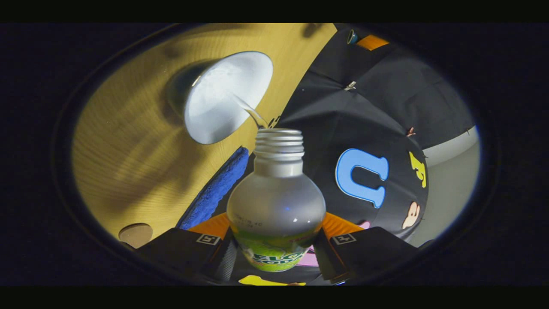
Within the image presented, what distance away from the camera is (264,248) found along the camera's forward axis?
0.074 m

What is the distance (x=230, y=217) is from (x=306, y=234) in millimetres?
54

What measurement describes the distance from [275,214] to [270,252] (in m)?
0.043

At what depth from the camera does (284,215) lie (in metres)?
0.070

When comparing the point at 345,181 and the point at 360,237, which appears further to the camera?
the point at 345,181

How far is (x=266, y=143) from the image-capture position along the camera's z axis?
0.266 feet

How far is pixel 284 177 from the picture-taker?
81 mm

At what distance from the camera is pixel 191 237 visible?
0.062 metres

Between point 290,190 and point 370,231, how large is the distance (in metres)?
0.073

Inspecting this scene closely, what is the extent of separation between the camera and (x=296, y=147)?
3.22 inches

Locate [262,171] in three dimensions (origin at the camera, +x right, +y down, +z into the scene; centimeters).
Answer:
(-0.8, 1.0, 8.3)

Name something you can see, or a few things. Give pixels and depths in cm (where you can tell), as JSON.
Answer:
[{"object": "teacup", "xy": [227, 96]}, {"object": "bottle", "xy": [276, 201], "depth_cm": 7.2}, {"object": "towel", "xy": [216, 189]}, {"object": "round brown coaster", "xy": [135, 234]}]

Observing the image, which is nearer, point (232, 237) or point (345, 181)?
point (232, 237)

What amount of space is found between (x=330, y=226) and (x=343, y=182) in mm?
544

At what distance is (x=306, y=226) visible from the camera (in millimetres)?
73

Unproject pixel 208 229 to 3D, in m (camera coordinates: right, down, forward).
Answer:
(-0.053, 0.064, 0.083)

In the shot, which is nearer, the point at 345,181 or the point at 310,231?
the point at 310,231

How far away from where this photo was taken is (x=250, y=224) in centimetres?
7.2
